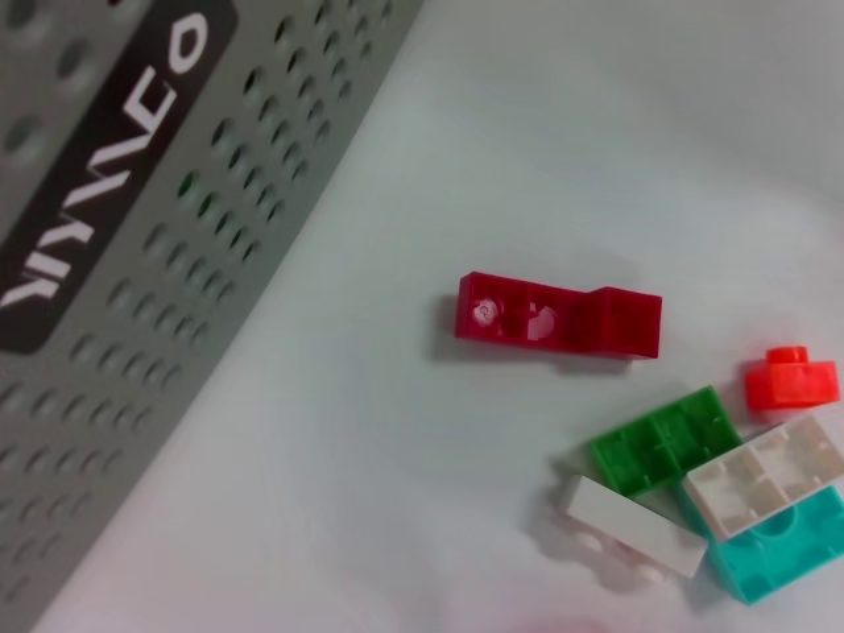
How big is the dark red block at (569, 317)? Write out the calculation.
True size ≈ 4.9 cm
Endpoints: (457, 305), (658, 328)
Apparent size = sqrt((658 - 457)^2 + (328 - 305)^2) = 202 px
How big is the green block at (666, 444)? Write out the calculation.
True size ≈ 3.2 cm
Endpoints: (604, 475), (725, 416)
Apparent size = sqrt((725 - 604)^2 + (475 - 416)^2) = 135 px
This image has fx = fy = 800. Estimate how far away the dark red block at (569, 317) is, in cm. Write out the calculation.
Distance = focal length * true size / apparent size = 800 * 4.9 / 202 = 19.4 cm
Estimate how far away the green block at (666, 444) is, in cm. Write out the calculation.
Distance = focal length * true size / apparent size = 800 * 3.2 / 135 = 19.0 cm
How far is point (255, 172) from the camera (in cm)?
15.5
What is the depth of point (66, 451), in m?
0.145
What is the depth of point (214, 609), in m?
0.195
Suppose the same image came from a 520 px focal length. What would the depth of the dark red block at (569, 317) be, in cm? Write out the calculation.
Distance = focal length * true size / apparent size = 520 * 4.9 / 202 = 12.6 cm
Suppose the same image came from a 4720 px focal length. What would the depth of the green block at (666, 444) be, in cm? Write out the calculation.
Distance = focal length * true size / apparent size = 4720 * 3.2 / 135 = 111.9 cm
